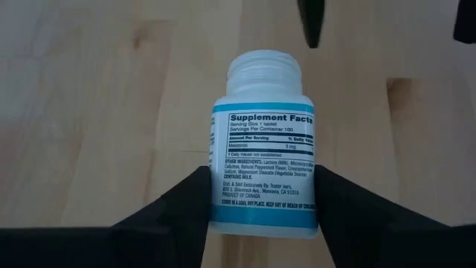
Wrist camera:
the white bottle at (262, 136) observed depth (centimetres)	10.2
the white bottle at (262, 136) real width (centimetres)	4.5
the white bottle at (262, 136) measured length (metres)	0.083
